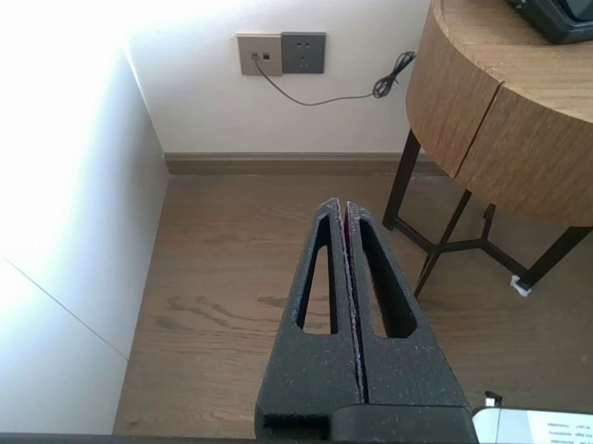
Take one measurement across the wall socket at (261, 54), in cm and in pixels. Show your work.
Actual size ≈ 8.4 cm
Edges: (239, 54), (281, 54)
Apparent size = 281 - 239 = 42 px
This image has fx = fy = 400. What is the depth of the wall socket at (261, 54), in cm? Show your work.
Depth = focal length * actual size / apparent size = 400 * 8.4 / 42 = 80.0 cm
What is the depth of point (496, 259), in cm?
92.0
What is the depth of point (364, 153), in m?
1.073
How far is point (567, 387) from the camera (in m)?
0.792
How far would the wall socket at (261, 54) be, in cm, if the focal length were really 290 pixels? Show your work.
Depth = focal length * actual size / apparent size = 290 * 8.4 / 42 = 58.0 cm
